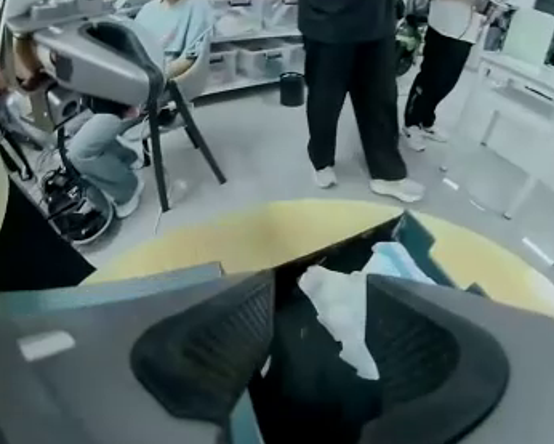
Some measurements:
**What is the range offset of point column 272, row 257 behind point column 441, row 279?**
0.065 m.

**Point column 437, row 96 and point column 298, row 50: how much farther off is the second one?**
0.567 m.

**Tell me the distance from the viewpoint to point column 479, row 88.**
0.845 m.

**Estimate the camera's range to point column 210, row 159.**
1.188 m.

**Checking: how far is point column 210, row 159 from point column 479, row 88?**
1.470 m.

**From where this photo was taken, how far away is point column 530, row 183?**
0.824 m.

